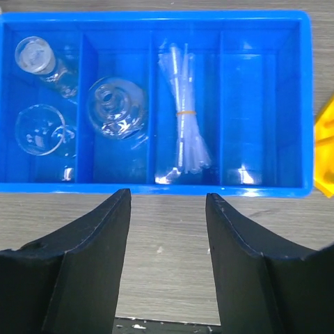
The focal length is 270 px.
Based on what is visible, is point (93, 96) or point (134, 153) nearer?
point (93, 96)

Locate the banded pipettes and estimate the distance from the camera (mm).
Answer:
(182, 115), 339 mm

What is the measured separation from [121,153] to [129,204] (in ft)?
0.744

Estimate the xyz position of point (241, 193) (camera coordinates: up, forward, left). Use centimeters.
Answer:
(-2.7, 27.6, -7.5)

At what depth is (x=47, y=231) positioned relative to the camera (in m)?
0.372

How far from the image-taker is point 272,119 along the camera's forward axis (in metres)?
0.361

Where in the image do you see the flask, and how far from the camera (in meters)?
(115,104), 0.292 meters

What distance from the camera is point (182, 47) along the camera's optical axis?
1.117ft

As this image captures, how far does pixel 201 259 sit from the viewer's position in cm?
35.8

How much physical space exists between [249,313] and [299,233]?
325 millimetres

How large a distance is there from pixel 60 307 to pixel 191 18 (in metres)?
0.298

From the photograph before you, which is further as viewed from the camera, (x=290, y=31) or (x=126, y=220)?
(x=290, y=31)

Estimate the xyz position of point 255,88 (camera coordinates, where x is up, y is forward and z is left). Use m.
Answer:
(0.106, 0.364, -0.120)

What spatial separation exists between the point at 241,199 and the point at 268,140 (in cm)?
8.7

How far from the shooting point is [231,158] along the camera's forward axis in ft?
1.187

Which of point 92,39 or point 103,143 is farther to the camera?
point 103,143

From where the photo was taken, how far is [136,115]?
31.7cm

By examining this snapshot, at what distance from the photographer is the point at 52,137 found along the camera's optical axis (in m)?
0.339

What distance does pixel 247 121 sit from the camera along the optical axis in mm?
363
